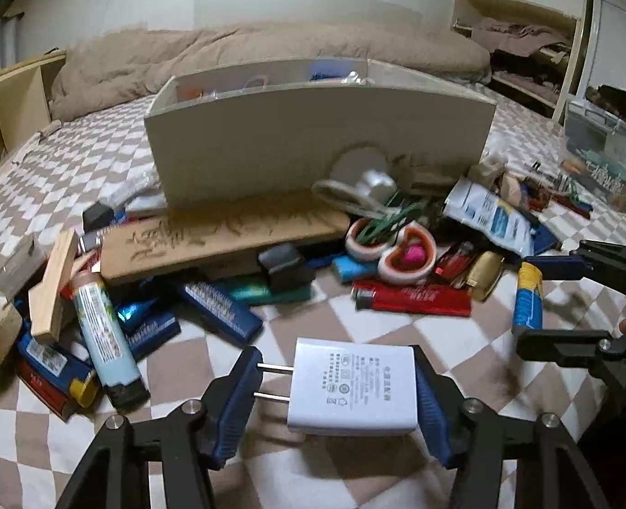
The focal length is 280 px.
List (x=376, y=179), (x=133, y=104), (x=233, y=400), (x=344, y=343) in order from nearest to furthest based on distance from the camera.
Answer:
(x=233, y=400) < (x=344, y=343) < (x=376, y=179) < (x=133, y=104)

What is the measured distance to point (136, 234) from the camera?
0.15 metres

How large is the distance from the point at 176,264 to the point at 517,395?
0.709 feet

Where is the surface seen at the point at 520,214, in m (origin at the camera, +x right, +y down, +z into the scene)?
(0.207, -0.046, 0.224)

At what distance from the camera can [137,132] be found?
1.441ft

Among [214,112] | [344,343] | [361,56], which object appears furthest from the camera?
[361,56]

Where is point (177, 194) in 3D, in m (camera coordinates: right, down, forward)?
(-0.090, -0.041, 0.168)

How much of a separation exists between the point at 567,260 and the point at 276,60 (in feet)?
1.40

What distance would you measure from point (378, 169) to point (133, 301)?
0.637 feet

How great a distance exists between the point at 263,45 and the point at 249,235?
986 millimetres

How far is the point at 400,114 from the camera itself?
18.8cm

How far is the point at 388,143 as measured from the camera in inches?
8.03

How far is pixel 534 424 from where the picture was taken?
5.5cm

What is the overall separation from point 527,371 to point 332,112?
212 millimetres

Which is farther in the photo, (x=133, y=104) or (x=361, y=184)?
(x=133, y=104)

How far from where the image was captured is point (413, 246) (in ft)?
0.65

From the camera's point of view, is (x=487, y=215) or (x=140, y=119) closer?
(x=487, y=215)

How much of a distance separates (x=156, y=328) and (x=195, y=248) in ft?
0.17

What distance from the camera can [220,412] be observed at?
7.3 centimetres

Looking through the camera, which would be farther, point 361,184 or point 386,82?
point 386,82

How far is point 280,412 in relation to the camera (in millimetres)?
118

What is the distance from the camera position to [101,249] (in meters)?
0.14

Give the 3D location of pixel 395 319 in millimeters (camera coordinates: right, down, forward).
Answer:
(50, 39, 163)
